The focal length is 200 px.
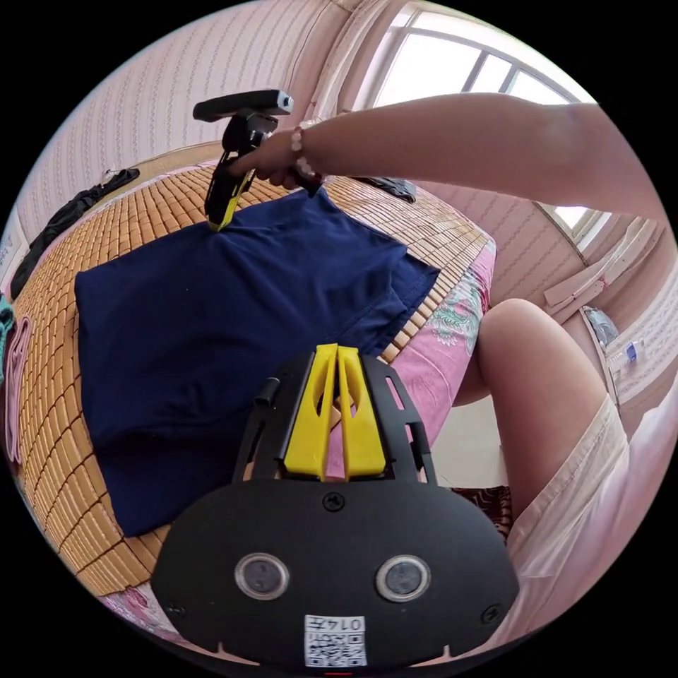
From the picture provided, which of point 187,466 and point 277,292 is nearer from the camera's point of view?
point 187,466

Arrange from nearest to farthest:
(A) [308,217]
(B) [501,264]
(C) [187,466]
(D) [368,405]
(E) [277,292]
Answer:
(D) [368,405] → (C) [187,466] → (E) [277,292] → (A) [308,217] → (B) [501,264]

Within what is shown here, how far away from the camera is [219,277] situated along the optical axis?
195 mm

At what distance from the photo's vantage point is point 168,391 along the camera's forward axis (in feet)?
0.42

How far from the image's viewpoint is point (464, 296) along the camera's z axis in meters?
0.33

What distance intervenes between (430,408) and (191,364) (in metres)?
0.24

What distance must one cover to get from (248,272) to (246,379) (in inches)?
5.10

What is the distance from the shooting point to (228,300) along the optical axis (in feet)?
0.61

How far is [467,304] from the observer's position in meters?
0.33

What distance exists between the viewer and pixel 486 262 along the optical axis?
511mm

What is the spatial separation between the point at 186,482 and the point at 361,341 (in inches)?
8.13

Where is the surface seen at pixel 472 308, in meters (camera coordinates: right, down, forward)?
(0.251, -0.072, 0.331)

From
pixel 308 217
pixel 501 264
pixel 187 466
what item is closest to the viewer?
pixel 187 466

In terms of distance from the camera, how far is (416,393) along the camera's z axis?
0.20m

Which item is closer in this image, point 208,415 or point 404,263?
point 208,415

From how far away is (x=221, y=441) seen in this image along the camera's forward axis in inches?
4.94

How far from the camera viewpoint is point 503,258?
1.19 m

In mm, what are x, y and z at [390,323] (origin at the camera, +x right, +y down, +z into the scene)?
(56, -27, 229)

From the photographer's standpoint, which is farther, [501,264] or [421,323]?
[501,264]

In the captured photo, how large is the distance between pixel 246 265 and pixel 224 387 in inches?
5.88

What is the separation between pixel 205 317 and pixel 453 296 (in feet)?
1.21

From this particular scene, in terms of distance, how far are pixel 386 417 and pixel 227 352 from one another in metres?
0.15

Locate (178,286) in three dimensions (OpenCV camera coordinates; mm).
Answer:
(-190, -69, 176)
